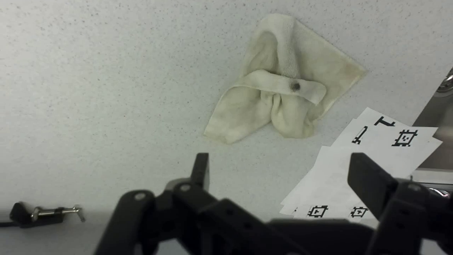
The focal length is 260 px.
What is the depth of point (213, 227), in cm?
8.9
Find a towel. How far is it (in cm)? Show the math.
Location: (298, 73)
Endpoints: (252, 132), (320, 36)
Size in the image = √((320 - 252)² + (132 - 36)²) = 118 px
Real size ≈ 18.7 cm
Distance from the camera = focal length · real size / size in the image = 260 · 18.7 / 118 = 41.2 cm
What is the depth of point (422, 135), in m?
0.501
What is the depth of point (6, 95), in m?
0.390
